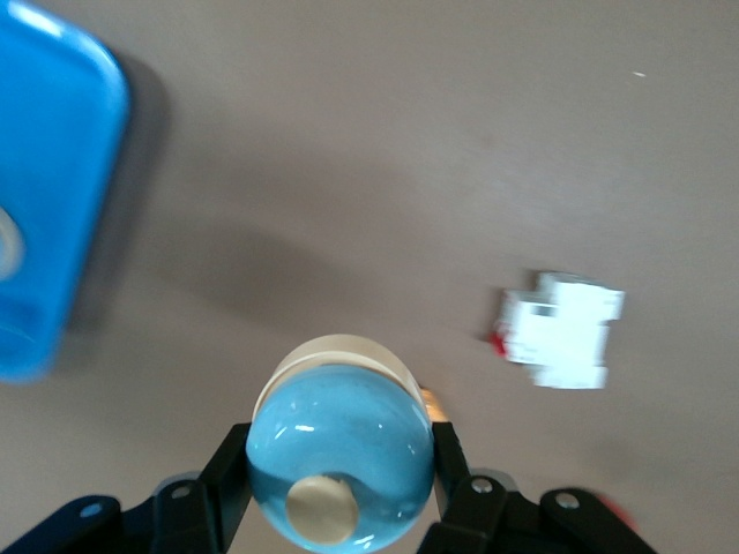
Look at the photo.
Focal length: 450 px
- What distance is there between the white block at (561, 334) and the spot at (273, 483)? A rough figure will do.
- 10 inches.
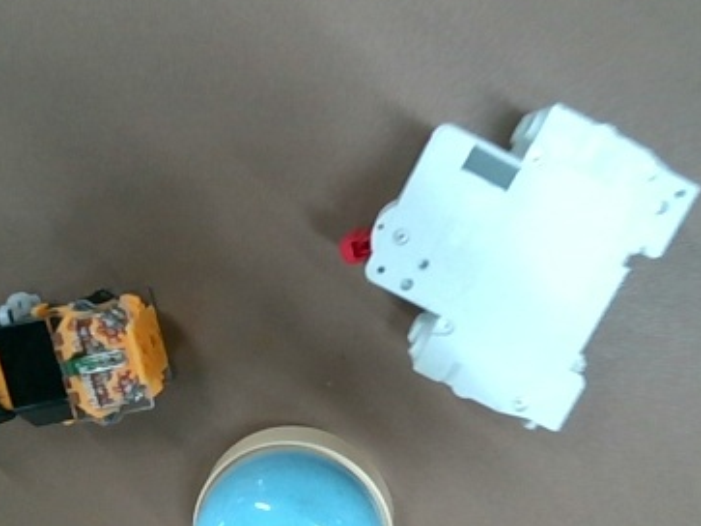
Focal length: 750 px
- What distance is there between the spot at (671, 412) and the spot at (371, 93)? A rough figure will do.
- 5 inches.
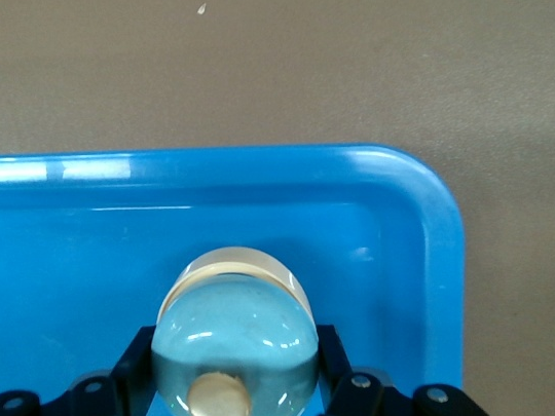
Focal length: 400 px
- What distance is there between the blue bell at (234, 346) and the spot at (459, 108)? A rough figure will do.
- 5 inches.
